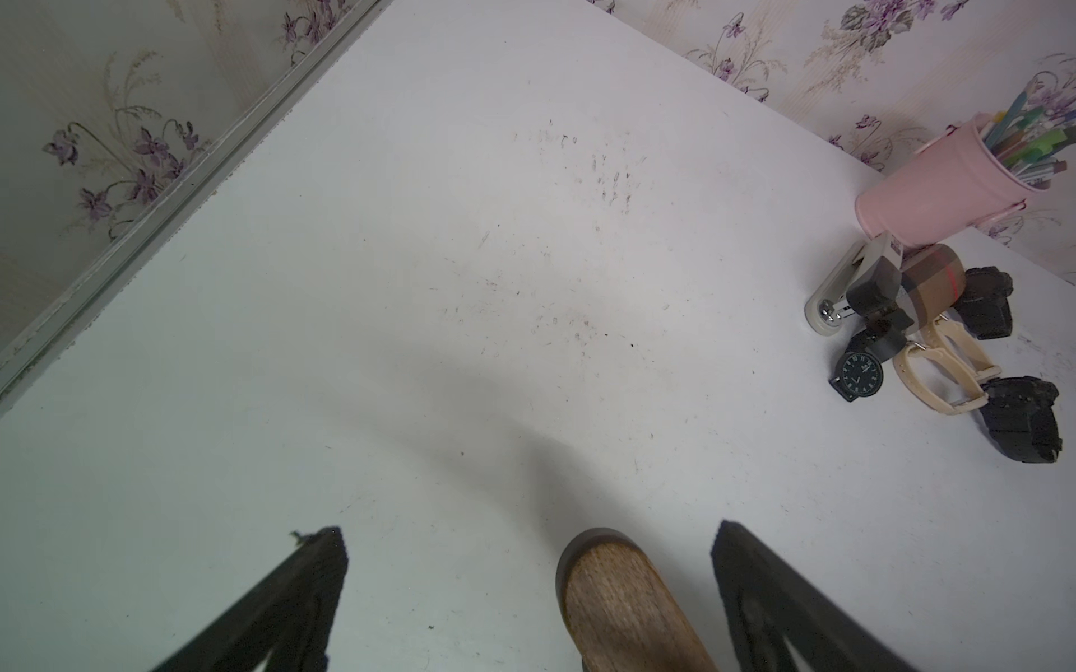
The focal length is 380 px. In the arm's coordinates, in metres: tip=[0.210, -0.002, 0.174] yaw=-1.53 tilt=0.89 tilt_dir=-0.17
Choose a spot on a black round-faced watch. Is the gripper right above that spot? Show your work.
Black round-faced watch: at (861, 373)
Spot straight below the gripper: (469, 517)
Error right in the picture ≈ 0.358 m
Error up in the picture ≈ 0.110 m
Picture right, in the arm's axes = (cos(yaw), sin(yaw)) = (cos(-1.53), sin(-1.53)) = (0.041, -0.999)
Picture up, in the arm's axes = (-sin(yaw), cos(yaw)) = (0.999, 0.041)
Move = error right · picture right + error up · picture up = 0.358 · (0.041, -0.999) + 0.110 · (0.999, 0.041) = (0.125, -0.353) m
Target = tip + move = (0.210, -0.002) + (0.125, -0.353) = (0.335, -0.355) m
Distance to move = √(0.125² + (-0.353)²) = 0.374 m
Lined up (within 0.02 m)? 0.374 ≥ 0.02, so no
